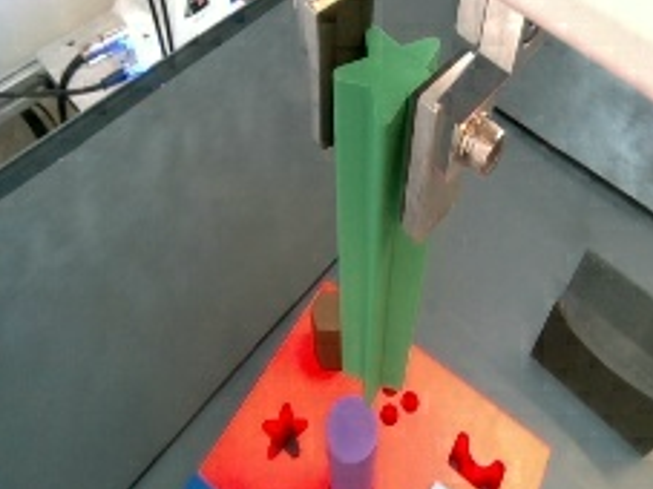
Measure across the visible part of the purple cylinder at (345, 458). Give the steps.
Physical size ~ 2.6 cm
Opposite edges: (329, 458), (372, 458)
Size in pixels = 372 - 329 = 43 px
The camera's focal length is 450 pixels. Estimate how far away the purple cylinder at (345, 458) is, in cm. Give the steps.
Distance from the camera = focal length * physical size / size in pixels = 450 * 2.6 / 43 = 27.2 cm
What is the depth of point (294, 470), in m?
0.363
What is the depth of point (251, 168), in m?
0.458
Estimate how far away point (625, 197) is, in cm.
56.1
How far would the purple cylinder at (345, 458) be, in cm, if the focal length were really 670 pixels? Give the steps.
Distance from the camera = focal length * physical size / size in pixels = 670 * 2.6 / 43 = 40.5 cm
